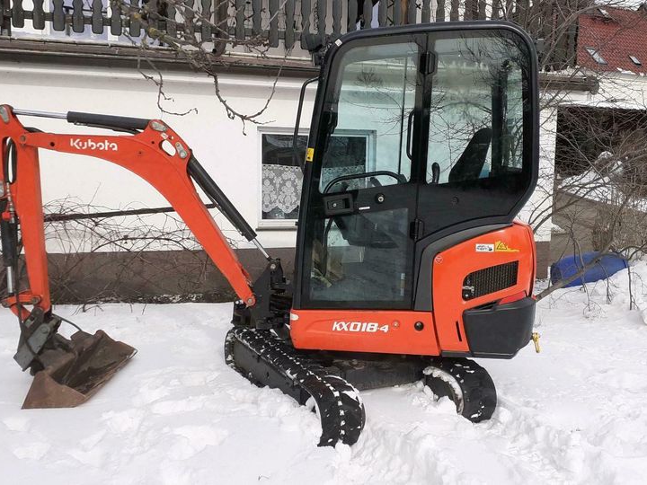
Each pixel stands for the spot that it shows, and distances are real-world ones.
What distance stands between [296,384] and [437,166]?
1.51 m

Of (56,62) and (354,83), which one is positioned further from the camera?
(56,62)

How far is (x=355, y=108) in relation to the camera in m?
3.69

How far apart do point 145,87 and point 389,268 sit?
13.6 ft

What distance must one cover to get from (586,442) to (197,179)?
2.77 metres

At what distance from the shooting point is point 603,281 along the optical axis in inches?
279

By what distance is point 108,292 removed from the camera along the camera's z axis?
6750mm

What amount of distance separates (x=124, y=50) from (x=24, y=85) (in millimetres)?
1057

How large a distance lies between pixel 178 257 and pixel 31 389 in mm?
3093

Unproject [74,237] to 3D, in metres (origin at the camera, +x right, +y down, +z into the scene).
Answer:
(-2.58, -0.05, 6.65)

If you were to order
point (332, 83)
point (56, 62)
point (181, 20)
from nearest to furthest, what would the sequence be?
point (332, 83)
point (56, 62)
point (181, 20)

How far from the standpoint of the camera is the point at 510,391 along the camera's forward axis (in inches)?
170

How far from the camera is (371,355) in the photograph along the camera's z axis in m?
4.04

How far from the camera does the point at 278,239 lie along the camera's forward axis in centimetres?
725

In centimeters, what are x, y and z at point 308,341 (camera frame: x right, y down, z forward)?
(-9, 61, 390)

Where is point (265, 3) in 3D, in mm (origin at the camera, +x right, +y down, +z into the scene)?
(-793, -3282, 8766)

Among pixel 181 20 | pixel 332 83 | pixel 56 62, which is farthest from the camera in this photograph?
pixel 181 20

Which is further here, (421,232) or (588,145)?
(588,145)

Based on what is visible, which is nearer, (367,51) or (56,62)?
(367,51)

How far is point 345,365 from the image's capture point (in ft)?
13.6

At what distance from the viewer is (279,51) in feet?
26.5

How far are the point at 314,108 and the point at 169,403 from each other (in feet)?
6.51

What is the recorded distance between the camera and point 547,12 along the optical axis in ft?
21.3
